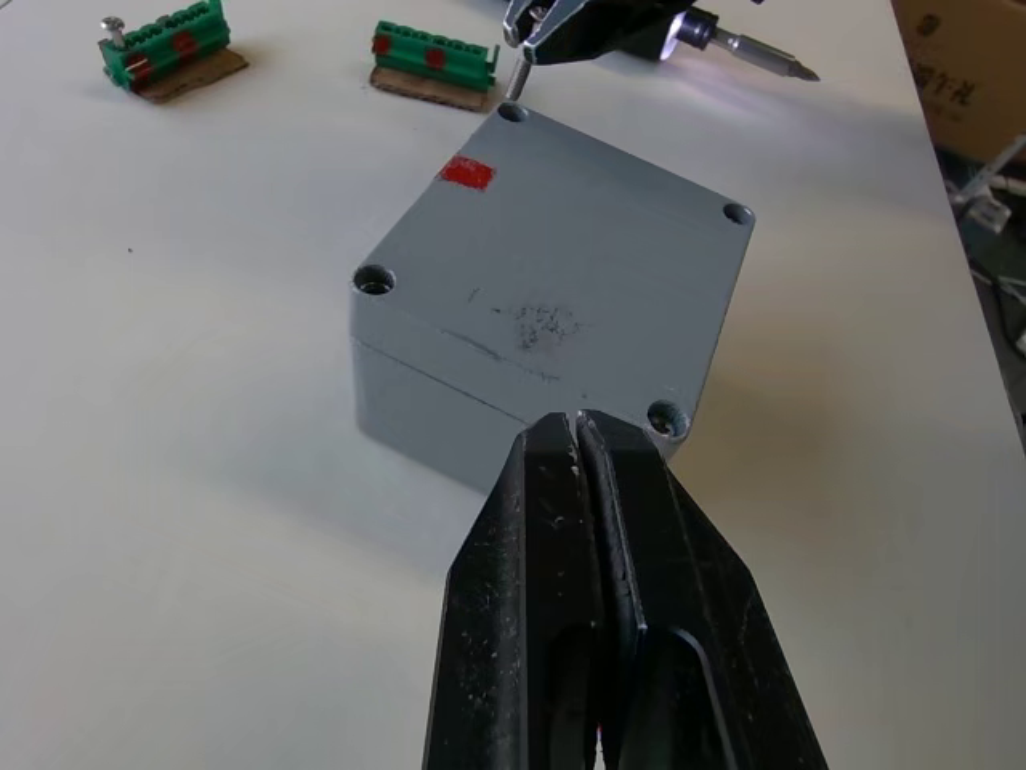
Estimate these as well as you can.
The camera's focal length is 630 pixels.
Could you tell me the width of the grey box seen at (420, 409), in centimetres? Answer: 7.2cm.
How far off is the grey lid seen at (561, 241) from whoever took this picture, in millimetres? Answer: 141mm.
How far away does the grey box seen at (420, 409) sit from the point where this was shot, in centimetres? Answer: 14.2cm.
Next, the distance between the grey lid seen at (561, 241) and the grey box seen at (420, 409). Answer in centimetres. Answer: 4.9cm.
